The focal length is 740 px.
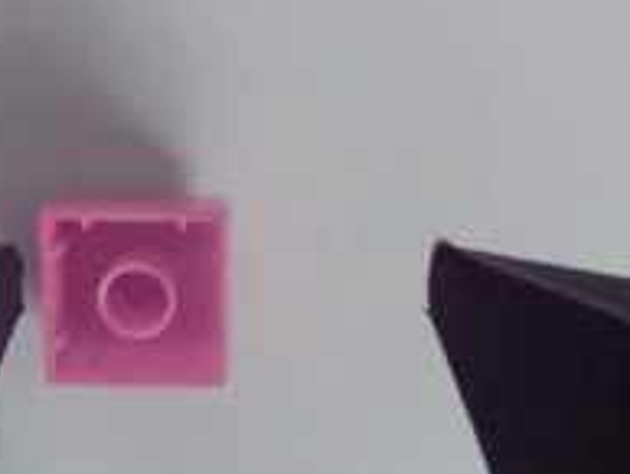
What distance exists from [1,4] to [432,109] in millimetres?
87

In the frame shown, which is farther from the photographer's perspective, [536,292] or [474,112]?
[474,112]

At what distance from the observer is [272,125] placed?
0.14 metres

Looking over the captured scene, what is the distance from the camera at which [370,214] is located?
0.15 meters

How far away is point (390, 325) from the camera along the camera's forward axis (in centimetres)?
15.2

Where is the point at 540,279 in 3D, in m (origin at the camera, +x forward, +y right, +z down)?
(0.089, 0.028, 0.006)

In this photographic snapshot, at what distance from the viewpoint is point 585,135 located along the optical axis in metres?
0.15

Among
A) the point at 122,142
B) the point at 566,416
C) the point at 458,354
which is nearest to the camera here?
the point at 566,416

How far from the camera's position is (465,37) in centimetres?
14.2

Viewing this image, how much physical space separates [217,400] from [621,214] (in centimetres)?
9.4

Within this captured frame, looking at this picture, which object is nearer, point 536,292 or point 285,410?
point 536,292

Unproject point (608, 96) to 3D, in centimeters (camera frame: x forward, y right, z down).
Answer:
(14.9, 6.4, -2.7)

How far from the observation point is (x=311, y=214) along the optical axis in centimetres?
14.5

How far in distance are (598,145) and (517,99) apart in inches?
0.87

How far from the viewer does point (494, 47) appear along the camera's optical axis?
0.471ft

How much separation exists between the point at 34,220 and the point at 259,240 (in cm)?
4.4

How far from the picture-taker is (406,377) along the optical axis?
0.15m
